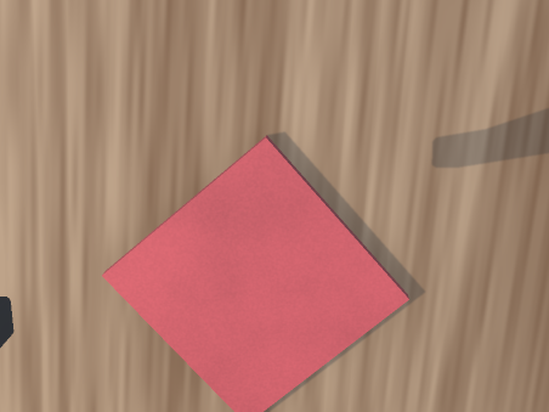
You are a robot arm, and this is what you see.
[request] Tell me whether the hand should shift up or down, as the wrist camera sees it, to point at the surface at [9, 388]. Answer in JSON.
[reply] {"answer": "down"}
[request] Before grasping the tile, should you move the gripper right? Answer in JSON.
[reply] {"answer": false}
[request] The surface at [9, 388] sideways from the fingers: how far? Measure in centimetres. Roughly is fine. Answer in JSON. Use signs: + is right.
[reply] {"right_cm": -8}
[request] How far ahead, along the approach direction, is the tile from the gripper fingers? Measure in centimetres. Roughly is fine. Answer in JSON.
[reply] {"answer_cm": 5}
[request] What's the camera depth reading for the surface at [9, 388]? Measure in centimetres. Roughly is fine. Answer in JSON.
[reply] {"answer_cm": 18}
